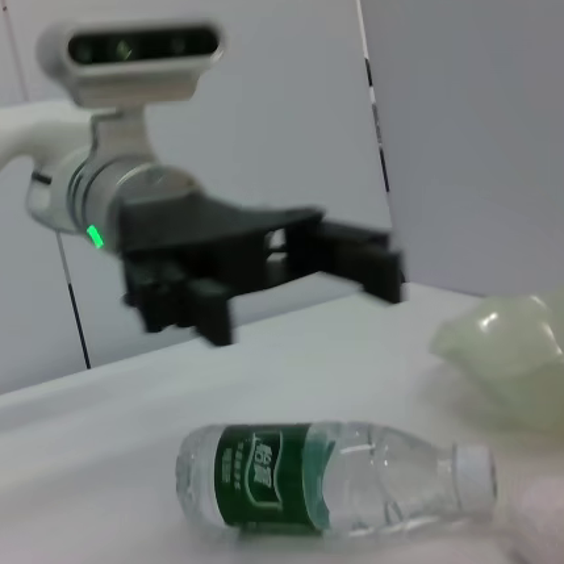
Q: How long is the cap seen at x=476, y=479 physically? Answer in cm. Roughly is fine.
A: About 4 centimeters.
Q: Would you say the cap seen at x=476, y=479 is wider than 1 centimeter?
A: yes
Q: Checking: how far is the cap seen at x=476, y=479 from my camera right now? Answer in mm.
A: Its depth is about 414 millimeters.
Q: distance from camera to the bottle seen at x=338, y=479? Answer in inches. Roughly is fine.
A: It's 17 inches away.
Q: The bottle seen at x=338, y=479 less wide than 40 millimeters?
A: no
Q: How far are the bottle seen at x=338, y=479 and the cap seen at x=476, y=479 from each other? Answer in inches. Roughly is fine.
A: 3 inches
